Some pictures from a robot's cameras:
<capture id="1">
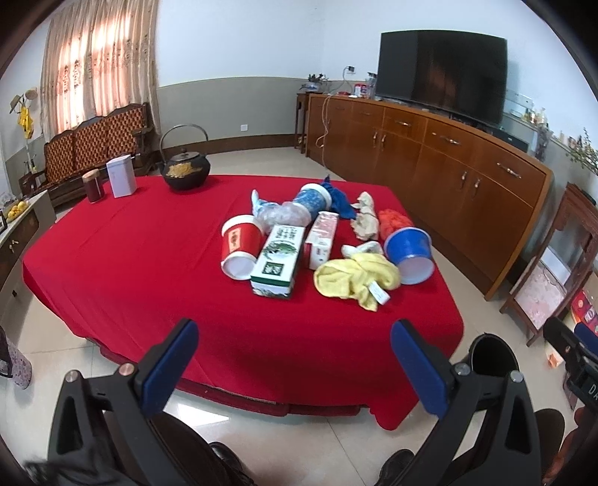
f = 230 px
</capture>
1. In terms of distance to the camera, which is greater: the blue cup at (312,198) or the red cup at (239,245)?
the blue cup
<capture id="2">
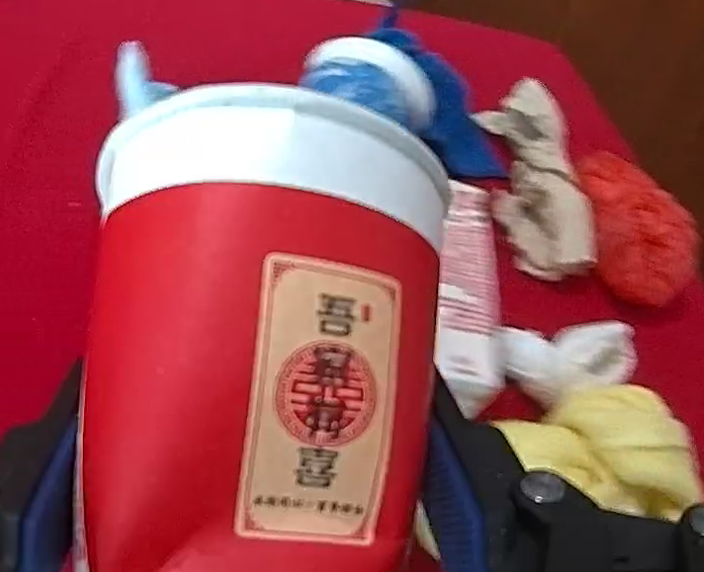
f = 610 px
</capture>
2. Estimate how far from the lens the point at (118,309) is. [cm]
about 8.9 cm
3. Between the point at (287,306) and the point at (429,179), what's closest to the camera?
the point at (287,306)
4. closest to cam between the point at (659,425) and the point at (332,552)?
the point at (332,552)
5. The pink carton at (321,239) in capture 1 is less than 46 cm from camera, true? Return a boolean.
true
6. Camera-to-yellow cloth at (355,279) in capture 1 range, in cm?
about 29.6 cm
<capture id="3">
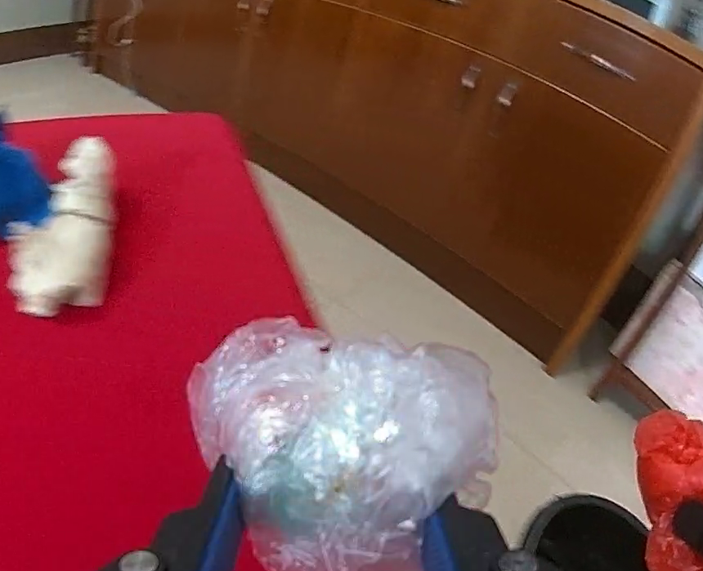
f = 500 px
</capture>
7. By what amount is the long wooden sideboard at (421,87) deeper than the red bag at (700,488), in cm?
about 88.4 cm
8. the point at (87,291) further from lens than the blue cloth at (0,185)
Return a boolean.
false
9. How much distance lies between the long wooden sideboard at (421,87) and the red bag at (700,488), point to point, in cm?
about 103.3 cm
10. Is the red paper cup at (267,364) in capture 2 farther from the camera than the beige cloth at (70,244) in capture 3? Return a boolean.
false
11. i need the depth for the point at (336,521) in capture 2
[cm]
about 8.4 cm
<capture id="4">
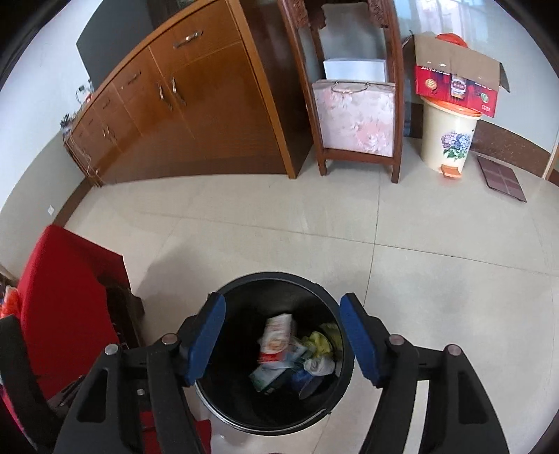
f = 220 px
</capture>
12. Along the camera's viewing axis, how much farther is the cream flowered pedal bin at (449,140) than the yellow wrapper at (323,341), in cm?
about 13.4 cm
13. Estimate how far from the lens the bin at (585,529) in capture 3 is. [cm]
about 51.6 cm
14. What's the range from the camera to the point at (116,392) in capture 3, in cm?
about 20.6 cm
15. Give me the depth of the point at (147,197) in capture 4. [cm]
about 109.8 cm
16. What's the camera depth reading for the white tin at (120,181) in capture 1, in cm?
about 54.5 cm
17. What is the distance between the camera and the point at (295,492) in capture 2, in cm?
about 8.3 cm
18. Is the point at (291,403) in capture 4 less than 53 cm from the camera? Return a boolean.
true
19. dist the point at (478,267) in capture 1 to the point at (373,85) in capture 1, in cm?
about 173.9 cm
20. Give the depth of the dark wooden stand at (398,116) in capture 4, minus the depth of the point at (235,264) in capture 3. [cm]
17.5 cm
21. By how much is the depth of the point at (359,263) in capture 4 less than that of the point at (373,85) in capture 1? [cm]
100.2 cm
